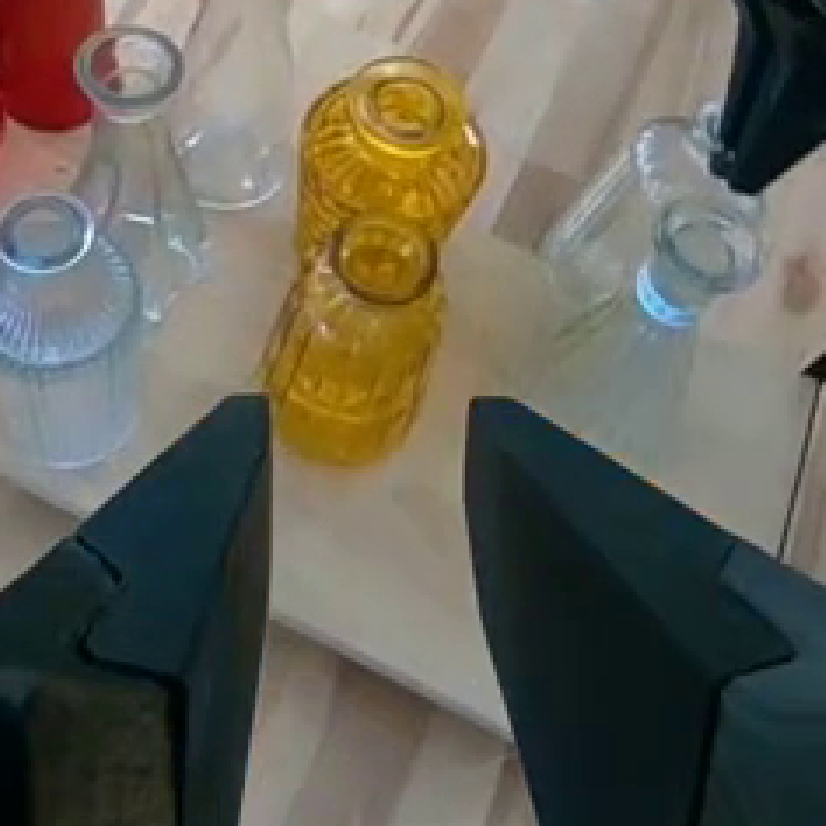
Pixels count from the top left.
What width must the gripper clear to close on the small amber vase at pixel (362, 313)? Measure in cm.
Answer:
approx. 5.4 cm
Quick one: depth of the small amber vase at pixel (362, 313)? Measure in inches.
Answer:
approx. 14.8 in
